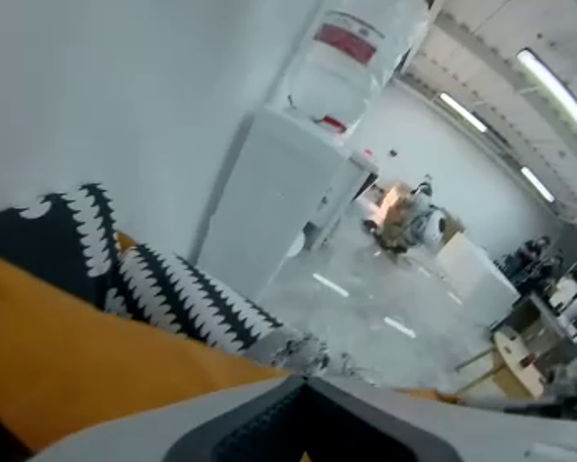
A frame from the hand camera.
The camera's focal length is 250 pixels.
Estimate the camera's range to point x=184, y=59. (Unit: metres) Roughly 0.38 metres.
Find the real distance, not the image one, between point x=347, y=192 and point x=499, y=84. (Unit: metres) roughly 3.76 metres
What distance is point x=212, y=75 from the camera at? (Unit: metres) 0.48 metres.
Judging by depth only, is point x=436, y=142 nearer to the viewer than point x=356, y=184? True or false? False.
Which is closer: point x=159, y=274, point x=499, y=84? Looks like point x=159, y=274.
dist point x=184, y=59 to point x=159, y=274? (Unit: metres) ~0.37 metres
